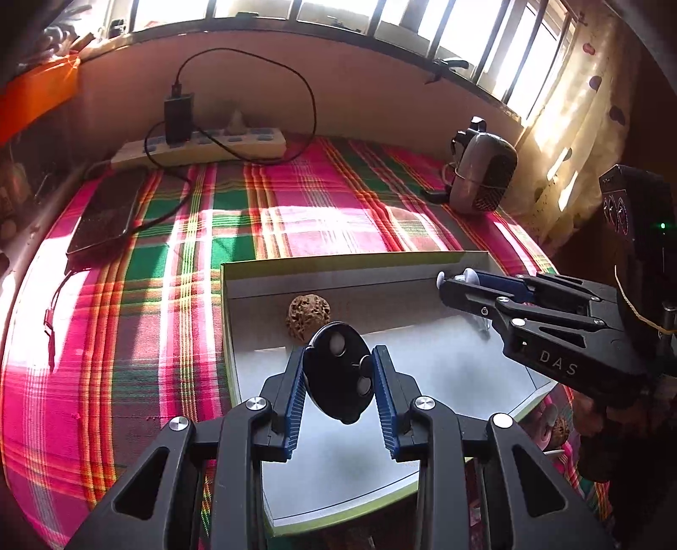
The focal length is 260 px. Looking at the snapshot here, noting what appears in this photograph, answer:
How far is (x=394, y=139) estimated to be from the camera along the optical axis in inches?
19.18

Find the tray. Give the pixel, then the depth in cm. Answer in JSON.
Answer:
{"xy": [321, 270], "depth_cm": 17.9}

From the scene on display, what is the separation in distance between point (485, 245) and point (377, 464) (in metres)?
0.310

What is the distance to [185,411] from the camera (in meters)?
0.118

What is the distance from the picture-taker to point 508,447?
50 mm

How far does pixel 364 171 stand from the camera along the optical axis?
365 mm

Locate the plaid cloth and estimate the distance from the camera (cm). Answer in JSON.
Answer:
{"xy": [148, 296], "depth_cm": 15.4}

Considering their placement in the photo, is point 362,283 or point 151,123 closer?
point 362,283

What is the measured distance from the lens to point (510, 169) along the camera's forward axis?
30.4 cm

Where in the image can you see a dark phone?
(105,211)

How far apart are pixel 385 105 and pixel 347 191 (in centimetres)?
27.3

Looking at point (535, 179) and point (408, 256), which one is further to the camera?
point (535, 179)

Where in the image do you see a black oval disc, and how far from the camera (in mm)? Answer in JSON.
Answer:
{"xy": [338, 372], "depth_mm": 108}

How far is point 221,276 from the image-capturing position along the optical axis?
0.140 metres

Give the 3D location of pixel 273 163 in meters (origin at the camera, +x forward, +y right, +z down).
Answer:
(0.314, -0.087, -0.166)

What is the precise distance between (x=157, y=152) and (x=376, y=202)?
298 mm

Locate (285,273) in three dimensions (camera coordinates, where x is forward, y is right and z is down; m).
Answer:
(0.169, -0.035, -0.009)

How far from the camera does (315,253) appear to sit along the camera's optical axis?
219 mm

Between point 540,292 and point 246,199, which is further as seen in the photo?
point 246,199

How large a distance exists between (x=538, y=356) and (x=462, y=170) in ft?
0.993

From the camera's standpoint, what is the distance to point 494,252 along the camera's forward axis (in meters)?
0.312
